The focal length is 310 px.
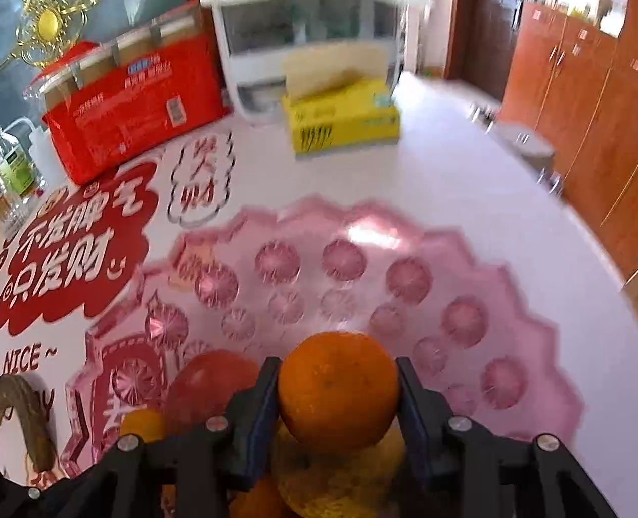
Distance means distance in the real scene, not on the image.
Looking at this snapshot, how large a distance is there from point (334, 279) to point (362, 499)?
0.13m

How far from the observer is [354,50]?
30.9cm

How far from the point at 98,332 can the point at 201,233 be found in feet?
0.30

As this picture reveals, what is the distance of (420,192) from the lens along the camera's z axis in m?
0.30

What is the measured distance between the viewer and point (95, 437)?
165mm

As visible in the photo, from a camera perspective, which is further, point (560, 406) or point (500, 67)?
point (500, 67)

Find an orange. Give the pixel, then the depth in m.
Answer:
(338,391), 0.088 m

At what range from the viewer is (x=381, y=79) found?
1.086 feet

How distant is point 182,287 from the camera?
0.18m

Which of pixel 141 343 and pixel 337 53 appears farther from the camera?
pixel 337 53

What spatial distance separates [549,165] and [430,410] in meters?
1.34

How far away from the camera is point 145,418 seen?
0.409 feet

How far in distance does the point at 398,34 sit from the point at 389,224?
35.3cm

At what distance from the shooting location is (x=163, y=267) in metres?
0.18

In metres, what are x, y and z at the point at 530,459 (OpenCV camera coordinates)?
(0.056, 0.053, 0.054)

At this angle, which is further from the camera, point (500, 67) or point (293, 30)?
point (500, 67)

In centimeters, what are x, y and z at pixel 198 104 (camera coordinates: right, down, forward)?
(-19.0, -24.4, 41.1)

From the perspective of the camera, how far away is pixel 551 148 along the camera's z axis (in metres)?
0.96
